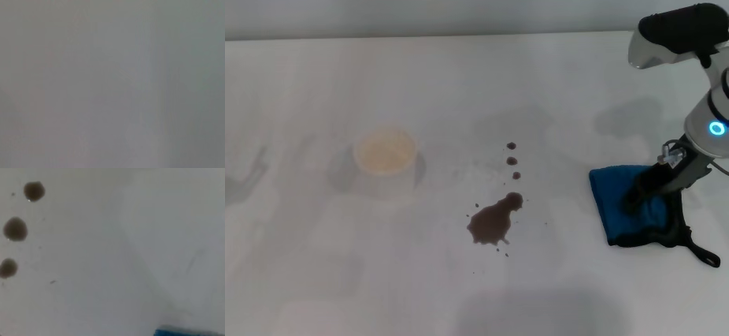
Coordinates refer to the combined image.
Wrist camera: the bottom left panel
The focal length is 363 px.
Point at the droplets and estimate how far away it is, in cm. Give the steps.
Position in the image: (15, 229)
Edges: (7, 221), (24, 239)
Size in the image = √((24 - 7)² + (239 - 221)²) = 25 px
Physical size ≈ 1.5 cm
Depth = focal length × physical size / size in the image = 363 × 1.5 / 25 = 21.8 cm
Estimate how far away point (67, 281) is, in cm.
21.2
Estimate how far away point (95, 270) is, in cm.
21.2
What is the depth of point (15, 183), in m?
0.221
